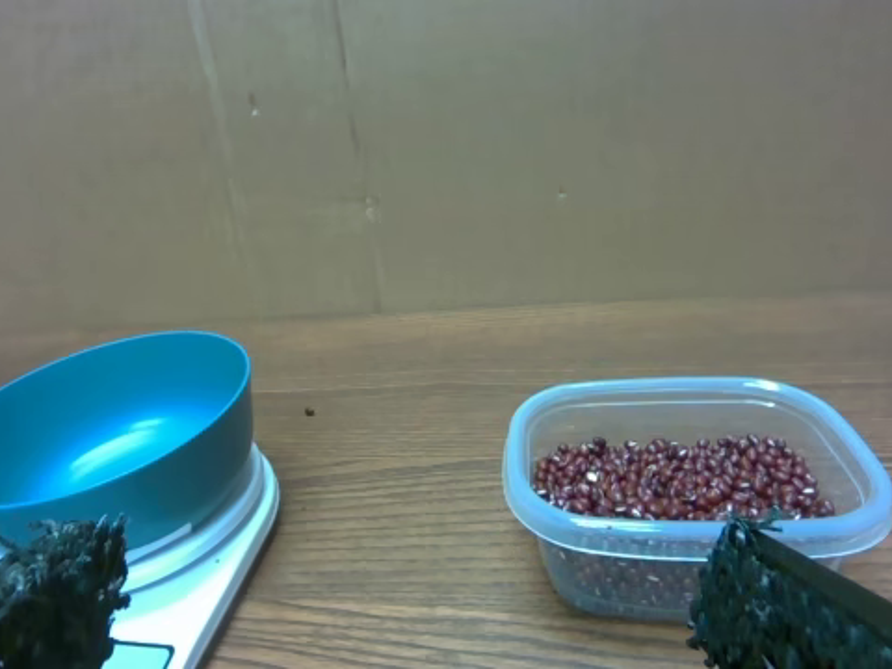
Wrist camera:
Would rotating the camera to the right push the bowl located at <114, 435> further from the centre of view?
(A) yes
(B) no
Answer: (A)
Drag the bowl located at <114, 435> horizontally toward the nearest side edge of the frame. Which of its sides is at the front, right or left?
(A) left
(B) right
Answer: (A)
With pixel columns counted from the left edge, is the centre column minus the scale located at <188, 569>'s column positive or negative?
(A) positive
(B) negative
Answer: (A)
